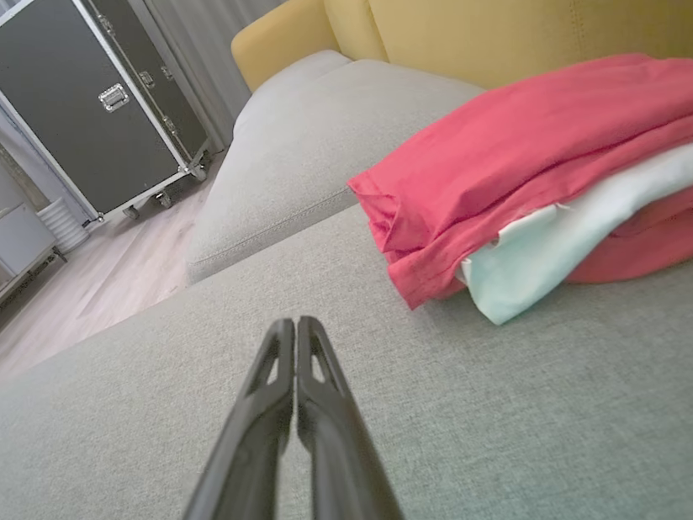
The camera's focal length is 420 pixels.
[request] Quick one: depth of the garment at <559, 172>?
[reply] 19.9 cm
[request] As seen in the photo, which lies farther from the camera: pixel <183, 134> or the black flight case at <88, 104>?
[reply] pixel <183, 134>
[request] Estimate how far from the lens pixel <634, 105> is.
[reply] 20.6 cm
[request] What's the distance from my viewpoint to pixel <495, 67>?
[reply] 67.6 cm
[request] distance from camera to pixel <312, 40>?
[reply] 250.0 cm
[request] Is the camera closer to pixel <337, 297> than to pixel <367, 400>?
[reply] no
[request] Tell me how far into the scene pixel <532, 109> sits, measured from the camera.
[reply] 23.9 cm
